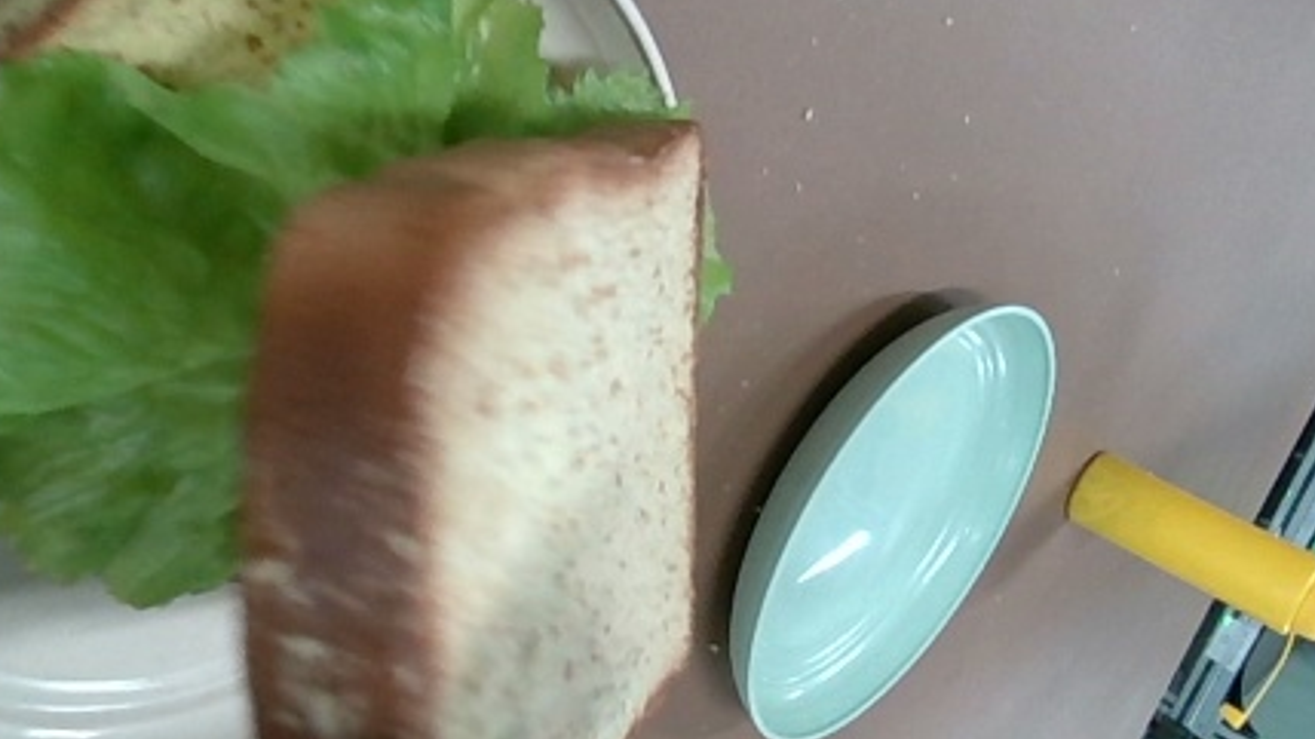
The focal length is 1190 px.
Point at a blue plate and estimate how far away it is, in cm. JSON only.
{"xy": [890, 507], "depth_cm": 51.2}
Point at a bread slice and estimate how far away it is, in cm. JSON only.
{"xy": [473, 381], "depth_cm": 9.9}
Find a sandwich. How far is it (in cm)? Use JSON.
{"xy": [277, 289], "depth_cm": 9.6}
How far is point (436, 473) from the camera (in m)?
0.10
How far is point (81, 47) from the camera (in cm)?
16.8
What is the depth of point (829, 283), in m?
0.40
